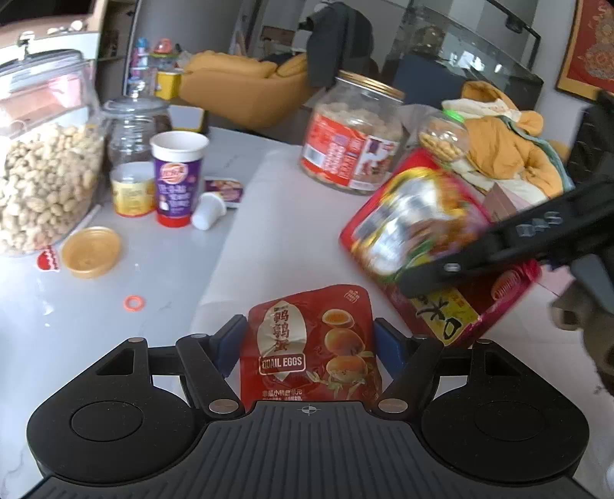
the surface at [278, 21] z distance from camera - 155.1 inches
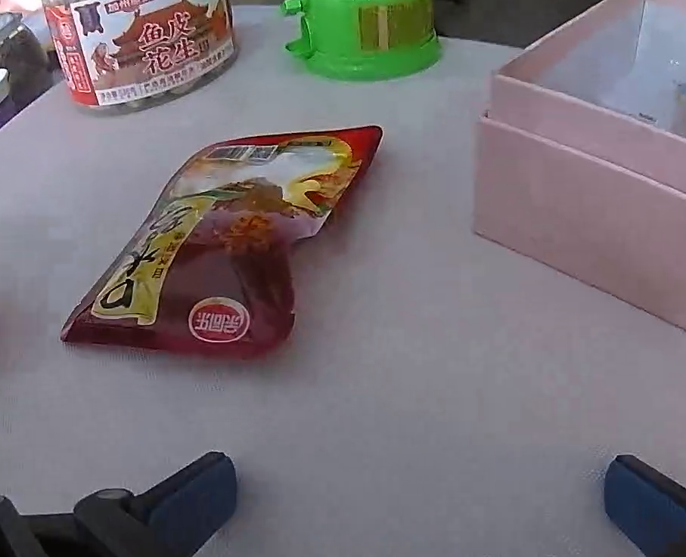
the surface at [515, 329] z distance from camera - 6.9 inches
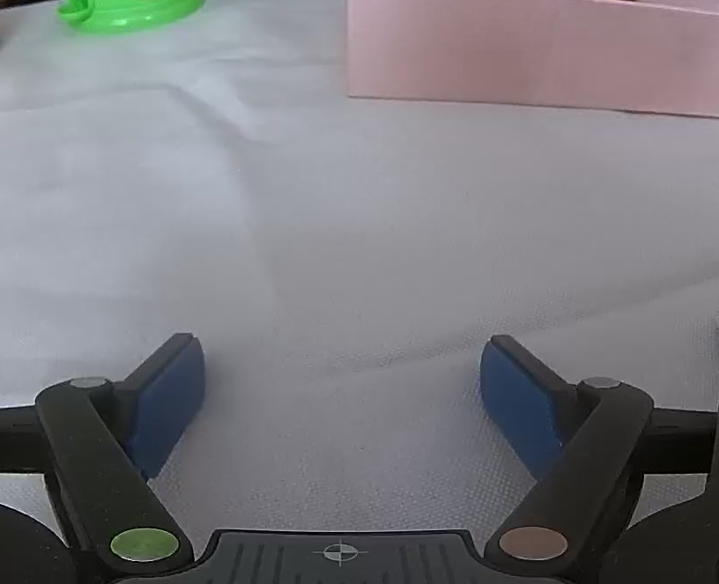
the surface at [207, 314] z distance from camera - 7.1 inches
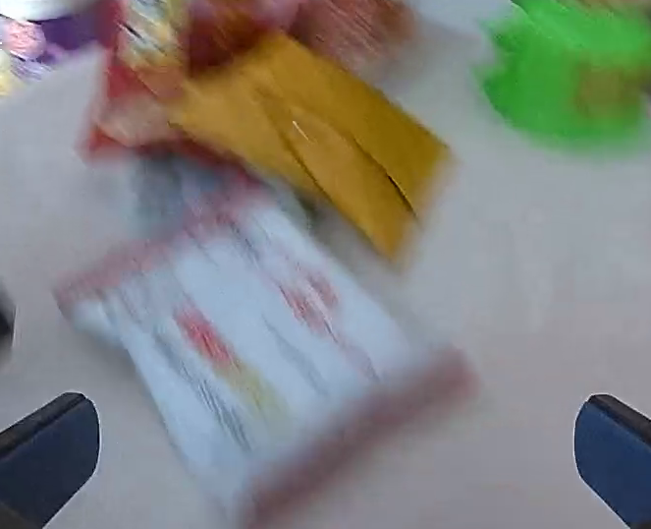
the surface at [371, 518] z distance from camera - 7.7 inches
